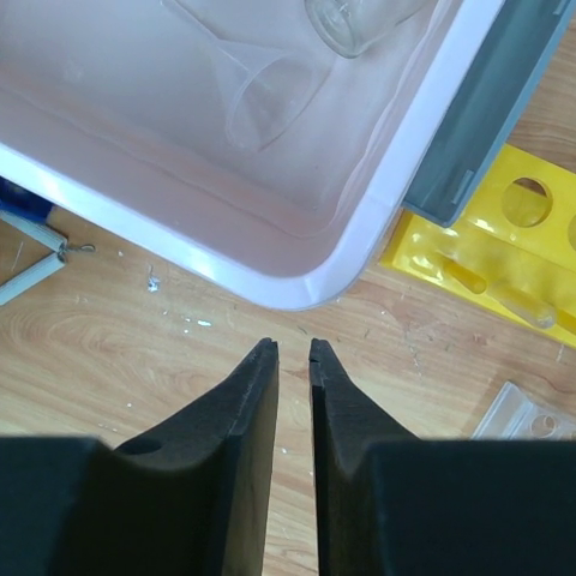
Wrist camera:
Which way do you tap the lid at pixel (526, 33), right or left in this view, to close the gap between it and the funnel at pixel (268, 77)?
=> Left
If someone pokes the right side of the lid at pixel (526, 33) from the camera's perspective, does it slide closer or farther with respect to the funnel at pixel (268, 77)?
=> Closer
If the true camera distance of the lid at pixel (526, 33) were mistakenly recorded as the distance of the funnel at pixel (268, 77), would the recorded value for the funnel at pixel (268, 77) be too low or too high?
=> Too low
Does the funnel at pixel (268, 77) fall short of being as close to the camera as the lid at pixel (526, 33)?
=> Yes
